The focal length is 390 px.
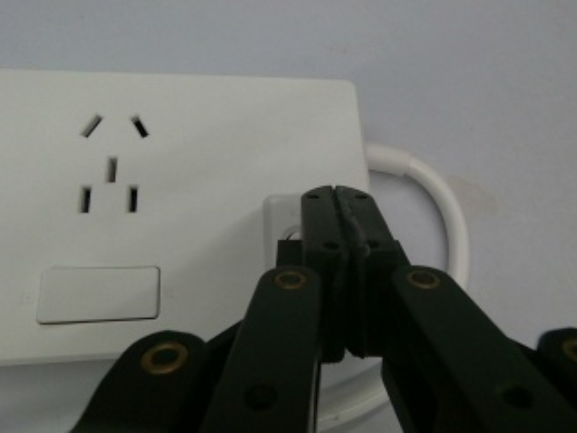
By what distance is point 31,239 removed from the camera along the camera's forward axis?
0.351 feet

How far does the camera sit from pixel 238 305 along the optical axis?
10.6 centimetres

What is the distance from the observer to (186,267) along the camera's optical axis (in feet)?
0.35

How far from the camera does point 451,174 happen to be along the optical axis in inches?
5.83

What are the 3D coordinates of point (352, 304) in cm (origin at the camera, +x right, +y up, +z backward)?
(1.3, -1.8, -8.1)

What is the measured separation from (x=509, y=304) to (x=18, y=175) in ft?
0.53

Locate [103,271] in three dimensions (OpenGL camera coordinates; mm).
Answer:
(-49, -15, -105)

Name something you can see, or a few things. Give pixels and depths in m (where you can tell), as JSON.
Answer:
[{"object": "cable", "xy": [451, 221]}, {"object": "strip", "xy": [148, 181], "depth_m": 0.115}]

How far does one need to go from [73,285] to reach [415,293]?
8.6cm

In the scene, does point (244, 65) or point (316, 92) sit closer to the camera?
point (316, 92)

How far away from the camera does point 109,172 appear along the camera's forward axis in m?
0.12

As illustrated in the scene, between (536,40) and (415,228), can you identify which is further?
(536,40)

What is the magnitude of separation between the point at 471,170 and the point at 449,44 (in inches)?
2.41

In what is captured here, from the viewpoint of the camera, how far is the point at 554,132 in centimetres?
16.0

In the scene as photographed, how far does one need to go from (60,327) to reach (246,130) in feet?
0.24

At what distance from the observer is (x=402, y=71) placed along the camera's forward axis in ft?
0.53

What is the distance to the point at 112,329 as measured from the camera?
0.10 metres

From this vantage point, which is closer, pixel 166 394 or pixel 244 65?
pixel 166 394
